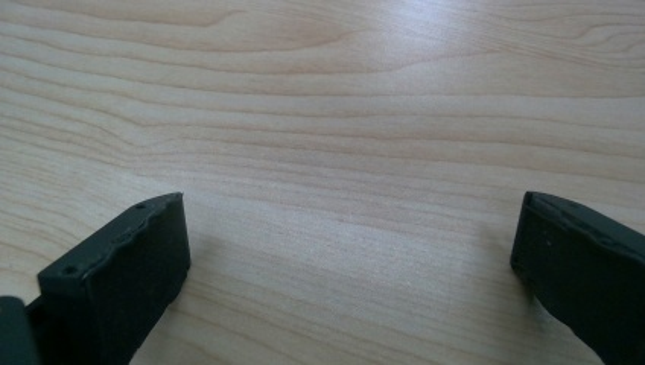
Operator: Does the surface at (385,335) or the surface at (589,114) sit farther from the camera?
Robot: surface at (589,114)
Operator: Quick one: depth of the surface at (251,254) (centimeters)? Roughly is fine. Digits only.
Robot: 10
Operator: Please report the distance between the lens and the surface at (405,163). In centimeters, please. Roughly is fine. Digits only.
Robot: 11
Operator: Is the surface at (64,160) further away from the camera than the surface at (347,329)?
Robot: Yes
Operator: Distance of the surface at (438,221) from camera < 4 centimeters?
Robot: No
